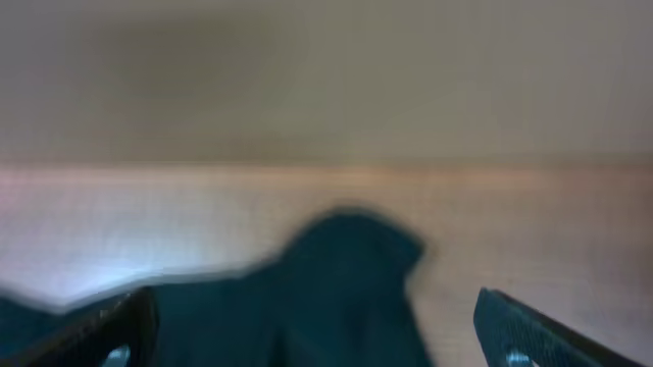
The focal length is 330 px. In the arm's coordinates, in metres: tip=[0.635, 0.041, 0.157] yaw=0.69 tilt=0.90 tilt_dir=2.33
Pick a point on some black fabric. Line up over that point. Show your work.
Black fabric: at (316, 311)
Where the gripper would land: (343, 330)
Gap right in the picture: about -0.019 m
Gap up in the picture: about 0.013 m
Picture right, in the arm's axes = (cos(yaw), sin(yaw)) = (cos(0.69), sin(0.69)) = (0.771, 0.637)
Picture up, in the arm's axes = (-sin(yaw), cos(yaw)) = (-0.637, 0.771)
Move = gap right * picture right + gap up * picture up = -0.019 * (0.771, 0.637) + 0.013 * (-0.637, 0.771) = (-0.023, -0.002) m
New position = tip + move = (0.635, 0.041) + (-0.023, -0.002) = (0.612, 0.039) m
Length of the move = sqrt((-0.023)^2 + (-0.002)^2) = 0.023 m
Lined up before moving (within 0.02 m)? 0.023 >= 0.02, so no
